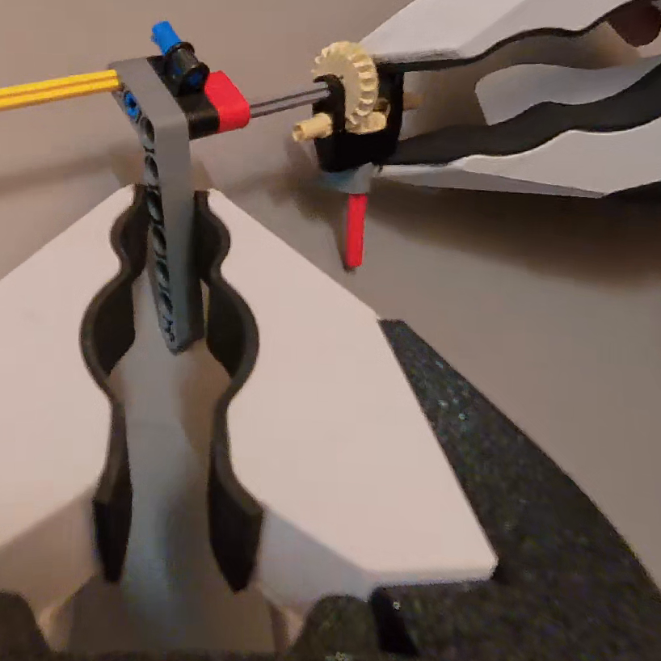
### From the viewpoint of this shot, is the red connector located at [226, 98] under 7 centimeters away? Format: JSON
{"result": false}

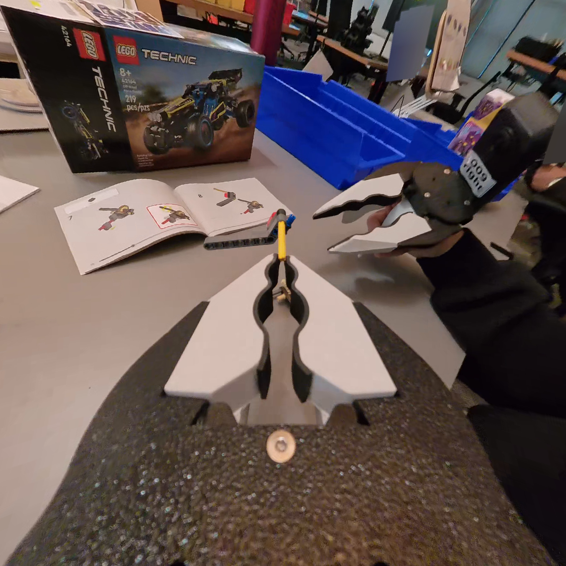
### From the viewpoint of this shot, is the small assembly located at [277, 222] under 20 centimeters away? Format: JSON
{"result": true}

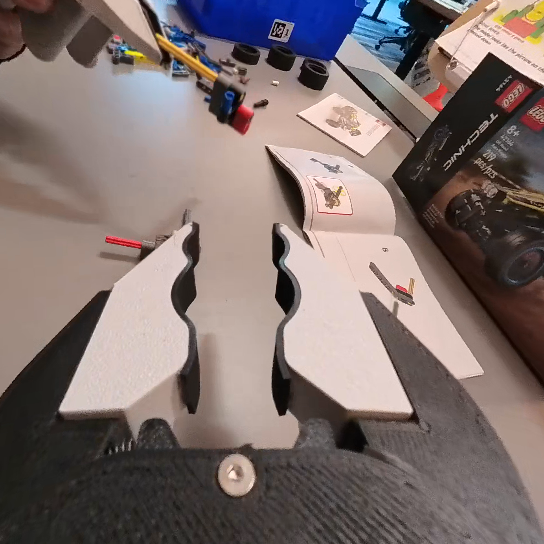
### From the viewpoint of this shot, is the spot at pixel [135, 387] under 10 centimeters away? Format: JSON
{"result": true}

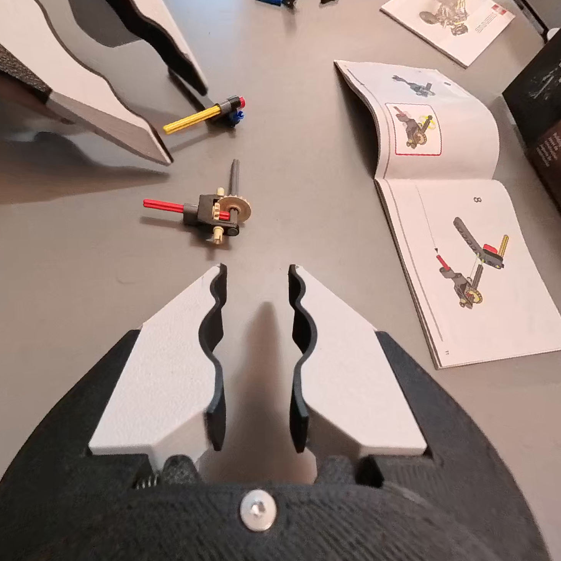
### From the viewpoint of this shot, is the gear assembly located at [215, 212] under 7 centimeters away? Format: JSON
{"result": false}

